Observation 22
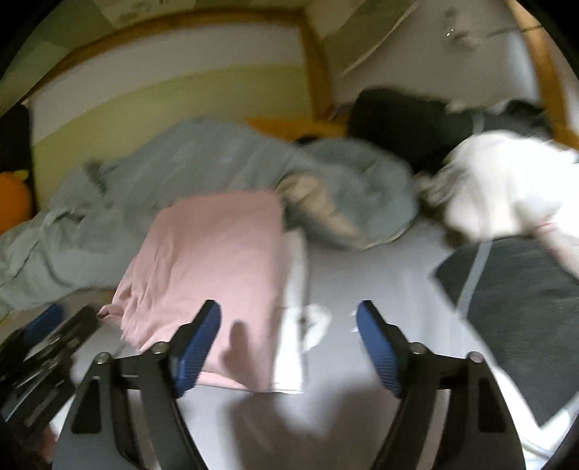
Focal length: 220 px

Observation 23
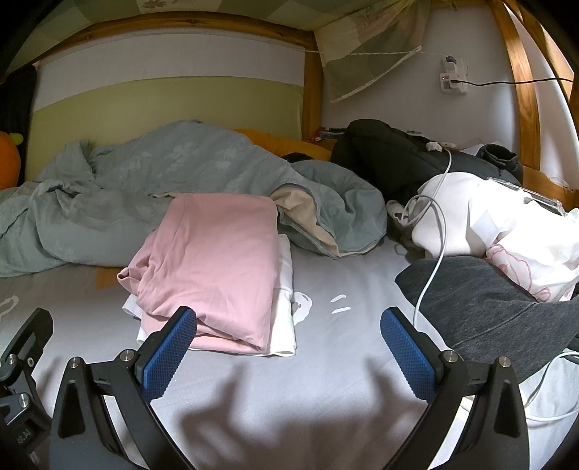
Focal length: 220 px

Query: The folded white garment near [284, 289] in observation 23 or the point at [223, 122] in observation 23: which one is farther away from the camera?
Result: point at [223, 122] in observation 23
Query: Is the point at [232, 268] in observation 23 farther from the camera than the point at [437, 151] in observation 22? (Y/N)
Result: N.
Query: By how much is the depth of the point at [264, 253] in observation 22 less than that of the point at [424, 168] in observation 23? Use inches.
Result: 5.7
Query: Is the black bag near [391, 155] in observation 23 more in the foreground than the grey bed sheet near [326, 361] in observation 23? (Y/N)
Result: N.
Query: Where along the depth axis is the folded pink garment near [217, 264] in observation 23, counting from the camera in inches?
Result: 8.1
